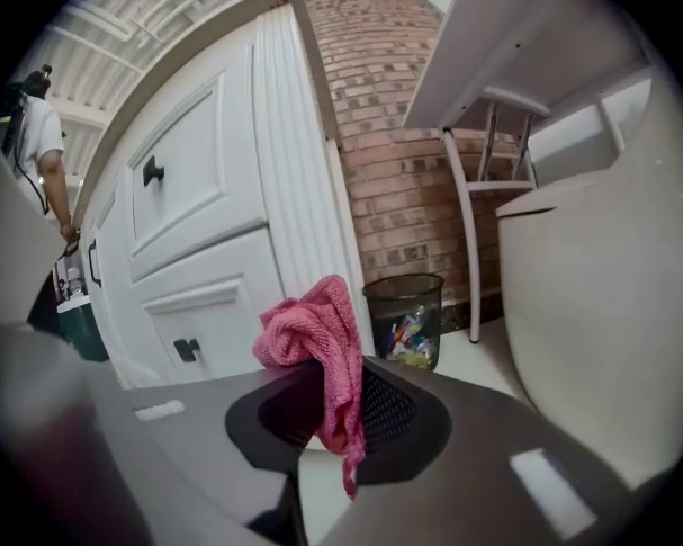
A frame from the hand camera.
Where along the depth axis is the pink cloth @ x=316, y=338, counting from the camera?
9 cm
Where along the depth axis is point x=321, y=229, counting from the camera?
12 cm
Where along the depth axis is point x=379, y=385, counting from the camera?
8 cm
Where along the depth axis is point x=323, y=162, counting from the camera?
11 cm
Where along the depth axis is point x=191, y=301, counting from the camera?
15 cm
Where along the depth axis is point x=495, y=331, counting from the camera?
48 cm
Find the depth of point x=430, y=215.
54 cm
